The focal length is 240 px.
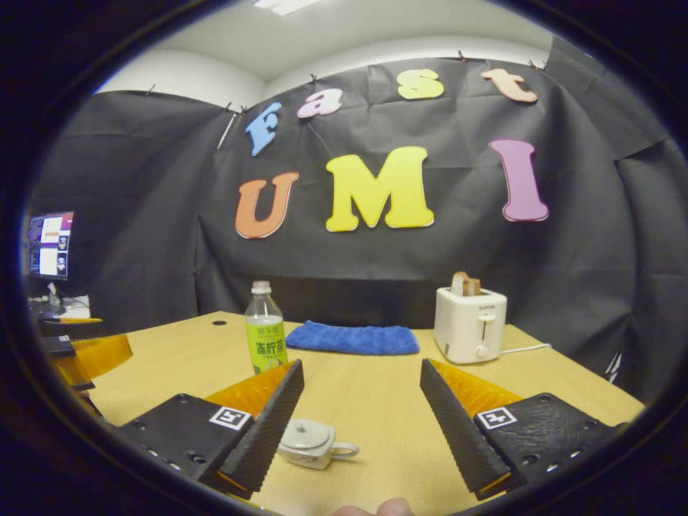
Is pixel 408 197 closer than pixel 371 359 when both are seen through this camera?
No

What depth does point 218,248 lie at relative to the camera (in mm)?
906

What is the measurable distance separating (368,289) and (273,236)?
42.0 centimetres

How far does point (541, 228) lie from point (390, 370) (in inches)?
22.96

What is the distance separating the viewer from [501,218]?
516 mm

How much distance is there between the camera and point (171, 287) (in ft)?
2.664

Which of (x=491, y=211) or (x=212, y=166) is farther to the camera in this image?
(x=212, y=166)

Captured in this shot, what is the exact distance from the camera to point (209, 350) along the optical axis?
1.486 feet

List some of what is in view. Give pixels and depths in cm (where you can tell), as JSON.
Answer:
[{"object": "teapot", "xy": [307, 443]}, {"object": "wooden desk", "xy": [376, 408], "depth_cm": 26.5}]

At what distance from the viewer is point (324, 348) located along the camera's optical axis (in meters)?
0.510

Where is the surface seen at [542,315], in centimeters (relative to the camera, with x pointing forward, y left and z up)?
(45.8, -57.5, -19.0)

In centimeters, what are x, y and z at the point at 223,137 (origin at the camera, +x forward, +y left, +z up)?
(106.5, 75.0, 83.1)

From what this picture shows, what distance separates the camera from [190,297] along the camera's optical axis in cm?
89.7

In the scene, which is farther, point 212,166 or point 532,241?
point 212,166

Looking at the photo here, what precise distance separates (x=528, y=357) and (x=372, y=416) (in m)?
0.367

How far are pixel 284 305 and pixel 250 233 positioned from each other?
35.6 cm

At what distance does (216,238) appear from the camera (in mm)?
916

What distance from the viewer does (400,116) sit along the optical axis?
69.8 centimetres
